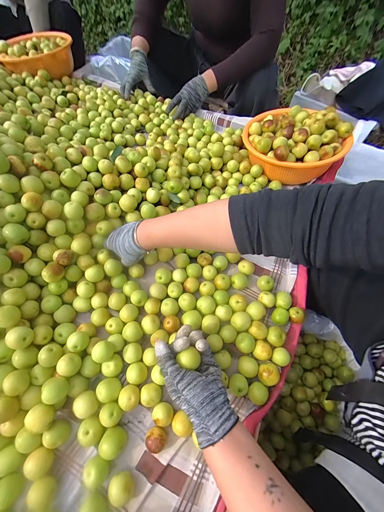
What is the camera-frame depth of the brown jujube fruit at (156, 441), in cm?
31.7
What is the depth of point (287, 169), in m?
0.532
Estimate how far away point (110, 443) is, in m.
0.301
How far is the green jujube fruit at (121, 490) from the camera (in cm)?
29.0
